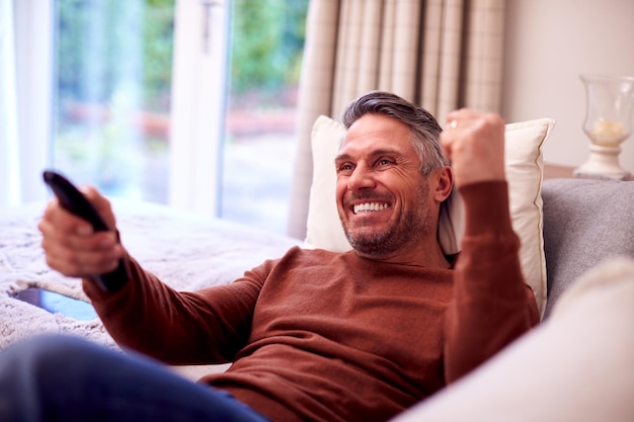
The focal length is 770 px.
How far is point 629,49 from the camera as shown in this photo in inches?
104

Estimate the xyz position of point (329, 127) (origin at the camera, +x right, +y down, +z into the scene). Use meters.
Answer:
(0.03, -0.22, 2.05)

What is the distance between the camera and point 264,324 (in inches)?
61.3

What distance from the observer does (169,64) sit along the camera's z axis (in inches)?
158

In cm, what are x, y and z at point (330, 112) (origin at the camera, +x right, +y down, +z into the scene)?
(6, -40, 315)

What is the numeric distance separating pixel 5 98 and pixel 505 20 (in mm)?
2430

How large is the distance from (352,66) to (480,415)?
90.7 inches

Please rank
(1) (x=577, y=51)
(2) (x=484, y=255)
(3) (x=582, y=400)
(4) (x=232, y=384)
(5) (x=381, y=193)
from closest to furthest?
(3) (x=582, y=400) → (2) (x=484, y=255) → (4) (x=232, y=384) → (5) (x=381, y=193) → (1) (x=577, y=51)

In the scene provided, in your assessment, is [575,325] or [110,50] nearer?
[575,325]

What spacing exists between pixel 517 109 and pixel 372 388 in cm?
184

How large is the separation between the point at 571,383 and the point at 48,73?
12.6ft

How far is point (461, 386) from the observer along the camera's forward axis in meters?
0.94

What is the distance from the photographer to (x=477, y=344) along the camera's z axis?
3.82 feet

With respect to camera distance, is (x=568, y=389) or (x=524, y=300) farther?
(x=524, y=300)

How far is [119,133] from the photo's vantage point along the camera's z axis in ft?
13.8

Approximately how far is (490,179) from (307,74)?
2.05m

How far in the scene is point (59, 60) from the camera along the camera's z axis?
422cm

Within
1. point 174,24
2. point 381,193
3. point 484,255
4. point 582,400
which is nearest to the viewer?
point 582,400

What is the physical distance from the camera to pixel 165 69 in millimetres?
4035

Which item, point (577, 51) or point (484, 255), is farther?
point (577, 51)

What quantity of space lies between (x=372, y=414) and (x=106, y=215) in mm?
561

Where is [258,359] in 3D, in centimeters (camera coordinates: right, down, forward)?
(-11, 28, 145)

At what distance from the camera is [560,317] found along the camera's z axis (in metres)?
1.01
